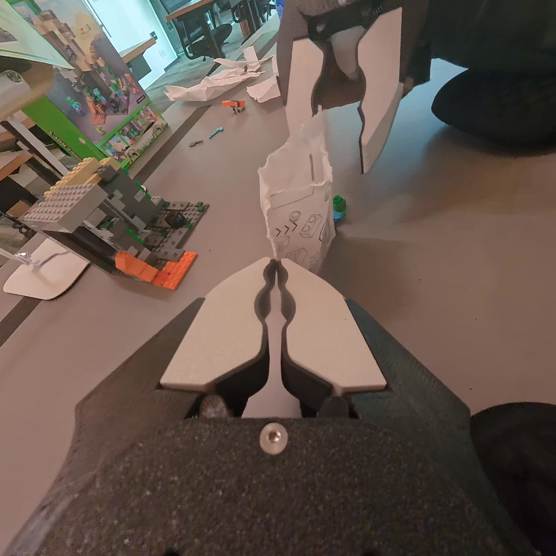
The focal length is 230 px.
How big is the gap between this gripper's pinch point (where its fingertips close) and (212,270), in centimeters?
12.3

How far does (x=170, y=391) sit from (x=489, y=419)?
14.8 cm

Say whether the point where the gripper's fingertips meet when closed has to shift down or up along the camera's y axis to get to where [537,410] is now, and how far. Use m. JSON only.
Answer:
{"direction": "down", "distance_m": 0.072}

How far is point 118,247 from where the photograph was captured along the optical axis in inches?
9.52

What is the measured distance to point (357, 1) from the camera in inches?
5.96

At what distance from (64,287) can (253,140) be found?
348 millimetres

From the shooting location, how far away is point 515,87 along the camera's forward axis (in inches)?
8.81

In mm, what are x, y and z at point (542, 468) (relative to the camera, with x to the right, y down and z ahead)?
(109, 78, 96)

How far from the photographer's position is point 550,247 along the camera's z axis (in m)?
0.159

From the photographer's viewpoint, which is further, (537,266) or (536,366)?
(537,266)

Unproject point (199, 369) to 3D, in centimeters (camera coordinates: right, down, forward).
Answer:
(-2.2, 2.6, 6.7)

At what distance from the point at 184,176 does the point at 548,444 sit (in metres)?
0.464

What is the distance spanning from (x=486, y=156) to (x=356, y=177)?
11.5 cm

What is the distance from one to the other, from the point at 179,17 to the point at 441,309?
3901 millimetres

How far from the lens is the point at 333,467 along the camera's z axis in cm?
4.5

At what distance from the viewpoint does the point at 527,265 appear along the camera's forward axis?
0.513 ft

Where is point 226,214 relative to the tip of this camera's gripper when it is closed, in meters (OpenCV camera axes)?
(-0.064, -0.070, 0.150)

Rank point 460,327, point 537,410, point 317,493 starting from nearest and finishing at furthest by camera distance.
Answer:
point 317,493, point 537,410, point 460,327

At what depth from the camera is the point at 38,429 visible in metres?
0.202

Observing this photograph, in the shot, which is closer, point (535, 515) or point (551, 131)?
point (535, 515)

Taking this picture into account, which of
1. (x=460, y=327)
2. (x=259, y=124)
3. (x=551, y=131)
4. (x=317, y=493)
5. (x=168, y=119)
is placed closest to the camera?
(x=317, y=493)

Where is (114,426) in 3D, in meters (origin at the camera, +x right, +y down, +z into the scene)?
(-0.038, 0.034, 0.054)

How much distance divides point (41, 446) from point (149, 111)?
0.616 metres

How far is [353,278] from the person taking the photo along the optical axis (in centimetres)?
19.1

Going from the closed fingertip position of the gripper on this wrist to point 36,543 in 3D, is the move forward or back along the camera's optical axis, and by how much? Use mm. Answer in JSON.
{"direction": "back", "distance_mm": 105}

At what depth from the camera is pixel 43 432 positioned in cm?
19.9

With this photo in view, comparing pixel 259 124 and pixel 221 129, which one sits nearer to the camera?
pixel 259 124
